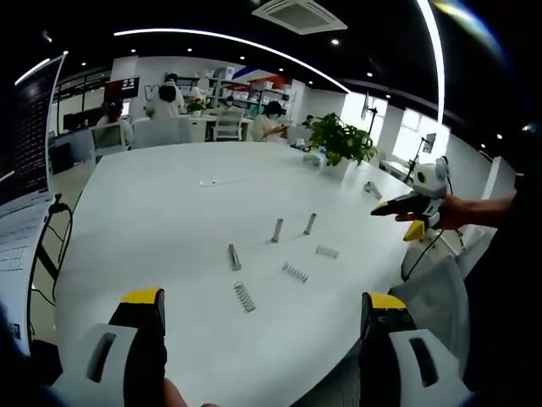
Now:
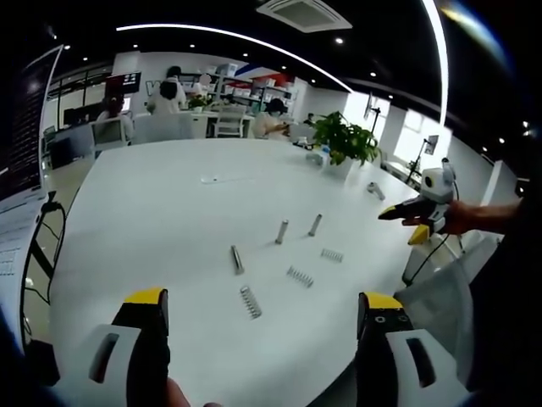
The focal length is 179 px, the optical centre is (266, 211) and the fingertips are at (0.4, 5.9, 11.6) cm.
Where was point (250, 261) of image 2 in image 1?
[246, 258]
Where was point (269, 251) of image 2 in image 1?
[265, 249]
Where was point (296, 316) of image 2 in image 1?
[291, 311]
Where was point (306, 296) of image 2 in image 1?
[301, 292]
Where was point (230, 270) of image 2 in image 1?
[227, 267]
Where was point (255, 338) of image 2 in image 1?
[251, 336]
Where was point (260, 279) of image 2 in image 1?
[256, 275]
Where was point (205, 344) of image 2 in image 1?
[201, 339]
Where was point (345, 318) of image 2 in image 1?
[342, 316]
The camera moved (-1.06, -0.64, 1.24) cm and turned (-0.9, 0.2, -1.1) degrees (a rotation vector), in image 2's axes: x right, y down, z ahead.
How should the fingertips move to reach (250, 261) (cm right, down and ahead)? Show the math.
Same point in image 1: (246, 258)
Lens distortion: small
Corrected for the turn = (246, 258) rotated by (0.9, -0.2, 1.1) degrees = (245, 255)
Parallax in y = 255 - 261 = -6 px, too small to triangulate
Depth ≈ 32.5 cm
Right of the camera ≈ -3.0 cm
Down from the camera ≈ 9.4 cm
Offset = (right, down, depth) - fingertips = (-3.0, 9.4, 32.5) - (0.4, 5.9, 11.6) = (-3.4, 3.5, 20.9) cm
If I closed now, would that point be between the fingertips? no
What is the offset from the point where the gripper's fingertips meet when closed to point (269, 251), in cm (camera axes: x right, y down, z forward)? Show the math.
Same point in image 1: (265, 249)
Lens distortion: small
Corrected for the turn = (265, 249) rotated by (0.9, -0.2, 1.1) degrees = (264, 246)
Parallax in x = 264 - 269 = -5 px, too small to triangulate
Depth ≈ 35.6 cm
Right of the camera ≈ 0.7 cm
Down from the camera ≈ 8.1 cm
Offset = (right, down, depth) - fingertips = (0.7, 8.1, 35.6) - (0.4, 5.9, 11.6) = (0.3, 2.2, 24.0) cm
If I closed now, would that point be between the fingertips? no
